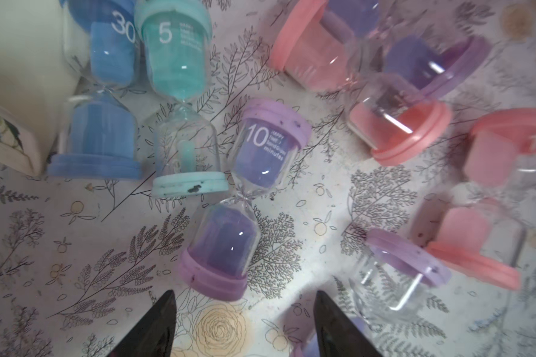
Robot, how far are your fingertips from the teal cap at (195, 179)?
2.3 in
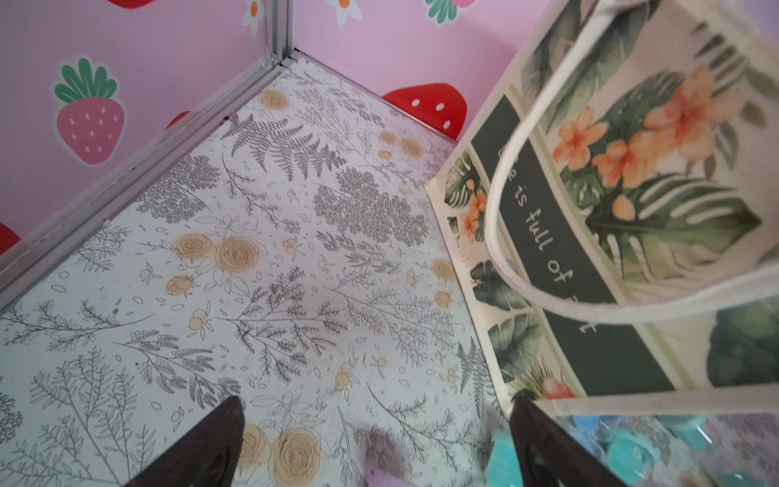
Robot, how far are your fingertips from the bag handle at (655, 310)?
7.0 in
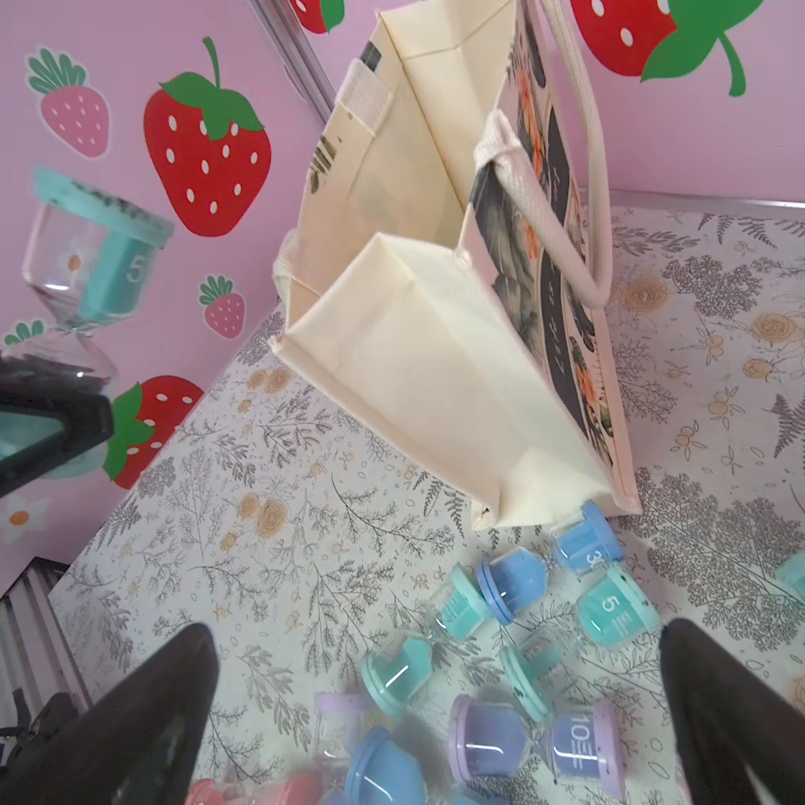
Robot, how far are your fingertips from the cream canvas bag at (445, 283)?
5.3 in
